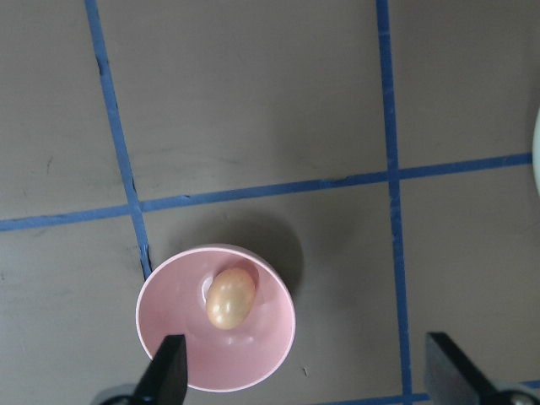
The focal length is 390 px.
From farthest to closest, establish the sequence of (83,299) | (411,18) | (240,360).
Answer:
(83,299) > (240,360) > (411,18)

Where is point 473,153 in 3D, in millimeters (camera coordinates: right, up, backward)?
(177, 43, -345)

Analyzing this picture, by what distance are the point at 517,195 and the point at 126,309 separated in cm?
38.7

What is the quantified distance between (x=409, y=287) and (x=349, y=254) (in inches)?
2.67

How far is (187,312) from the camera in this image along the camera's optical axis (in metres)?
0.36

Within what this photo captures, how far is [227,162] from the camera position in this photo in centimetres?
35.2

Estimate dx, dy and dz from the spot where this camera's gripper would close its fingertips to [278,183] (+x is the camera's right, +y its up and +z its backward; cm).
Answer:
(-0.7, 7.5, -19.5)

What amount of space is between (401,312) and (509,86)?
0.743 feet

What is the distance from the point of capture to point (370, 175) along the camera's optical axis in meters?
0.35

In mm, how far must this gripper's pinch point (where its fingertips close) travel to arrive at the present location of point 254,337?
225

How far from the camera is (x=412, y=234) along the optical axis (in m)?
0.36

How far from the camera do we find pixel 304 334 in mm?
391

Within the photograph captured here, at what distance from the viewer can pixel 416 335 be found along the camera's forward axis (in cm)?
38.8

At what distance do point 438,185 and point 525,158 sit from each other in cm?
7.8

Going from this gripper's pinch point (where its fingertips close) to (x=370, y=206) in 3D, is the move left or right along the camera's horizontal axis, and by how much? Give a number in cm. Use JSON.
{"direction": "right", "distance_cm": 7.7}

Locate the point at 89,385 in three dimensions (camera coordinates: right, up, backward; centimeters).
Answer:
(-19.5, -19.3, -41.0)

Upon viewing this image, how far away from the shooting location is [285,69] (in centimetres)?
33.3

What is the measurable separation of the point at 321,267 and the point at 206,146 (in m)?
0.16

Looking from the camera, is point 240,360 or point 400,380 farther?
point 400,380

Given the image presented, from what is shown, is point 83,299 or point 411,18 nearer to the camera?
point 411,18

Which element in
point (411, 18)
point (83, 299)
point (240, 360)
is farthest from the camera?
point (83, 299)

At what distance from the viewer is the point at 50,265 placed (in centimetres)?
37.9

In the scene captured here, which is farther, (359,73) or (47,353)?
(47,353)

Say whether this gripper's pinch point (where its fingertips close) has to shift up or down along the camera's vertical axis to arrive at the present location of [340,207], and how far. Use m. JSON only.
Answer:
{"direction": "up", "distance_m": 0.053}

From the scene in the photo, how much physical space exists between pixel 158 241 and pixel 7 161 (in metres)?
0.15

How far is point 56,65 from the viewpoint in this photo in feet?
1.10

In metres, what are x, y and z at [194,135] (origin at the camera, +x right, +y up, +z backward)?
(-0.070, 0.059, -0.347)
